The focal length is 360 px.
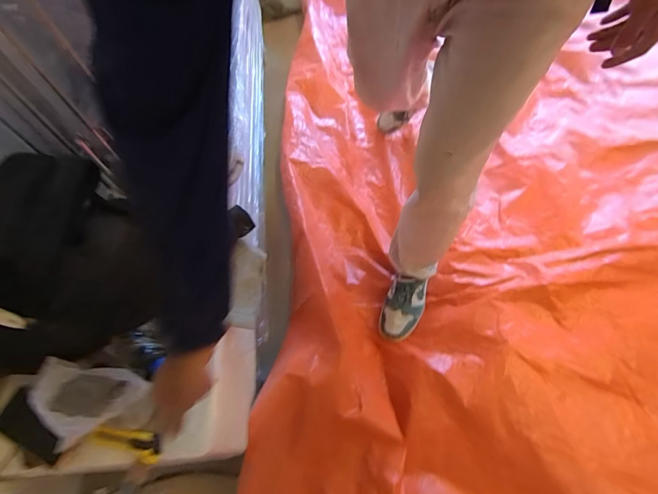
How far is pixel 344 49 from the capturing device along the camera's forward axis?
5.249ft

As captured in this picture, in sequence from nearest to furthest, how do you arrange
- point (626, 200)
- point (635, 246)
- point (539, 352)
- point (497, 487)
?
point (497, 487), point (539, 352), point (635, 246), point (626, 200)

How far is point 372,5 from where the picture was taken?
0.573 meters

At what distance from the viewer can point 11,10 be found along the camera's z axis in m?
0.720

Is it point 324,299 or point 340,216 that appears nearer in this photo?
point 324,299

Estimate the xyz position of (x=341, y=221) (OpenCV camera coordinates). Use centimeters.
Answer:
(4.0, -7.9, 113.6)

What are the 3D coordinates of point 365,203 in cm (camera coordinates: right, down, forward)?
(12.2, -14.5, 121.2)

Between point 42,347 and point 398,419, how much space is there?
2.434 feet

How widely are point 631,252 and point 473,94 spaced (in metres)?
0.869

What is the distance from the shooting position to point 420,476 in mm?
853

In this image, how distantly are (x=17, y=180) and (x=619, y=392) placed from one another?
1.344m

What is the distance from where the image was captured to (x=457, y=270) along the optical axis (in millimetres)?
1060

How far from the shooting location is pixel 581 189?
3.838ft

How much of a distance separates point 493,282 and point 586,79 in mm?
1035

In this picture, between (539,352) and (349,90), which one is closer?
(539,352)

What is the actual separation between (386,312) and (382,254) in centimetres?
20.5

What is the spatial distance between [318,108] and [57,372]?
3.752ft

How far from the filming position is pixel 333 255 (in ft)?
3.532

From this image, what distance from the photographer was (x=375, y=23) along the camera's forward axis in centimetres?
59.4

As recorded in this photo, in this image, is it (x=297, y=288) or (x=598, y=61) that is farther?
(x=598, y=61)

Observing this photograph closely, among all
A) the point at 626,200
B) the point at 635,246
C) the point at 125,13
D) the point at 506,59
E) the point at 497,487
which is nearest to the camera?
the point at 125,13

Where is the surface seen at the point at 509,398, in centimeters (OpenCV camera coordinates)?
(42.5, 35.8, 85.0)

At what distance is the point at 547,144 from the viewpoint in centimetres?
125.3
